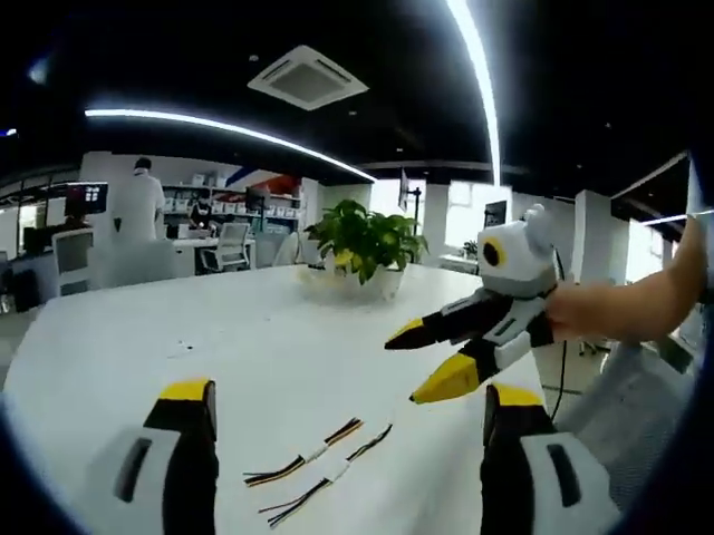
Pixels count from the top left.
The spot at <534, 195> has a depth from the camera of 427 cm.
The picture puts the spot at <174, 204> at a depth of 364 cm.
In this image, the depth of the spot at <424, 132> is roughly 349 cm.
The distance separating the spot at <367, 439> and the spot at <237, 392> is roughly 19 cm.
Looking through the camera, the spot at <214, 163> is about 432 cm away.
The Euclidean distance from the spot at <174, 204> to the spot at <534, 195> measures 817 cm.
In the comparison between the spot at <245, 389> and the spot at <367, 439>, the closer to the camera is the spot at <367, 439>.
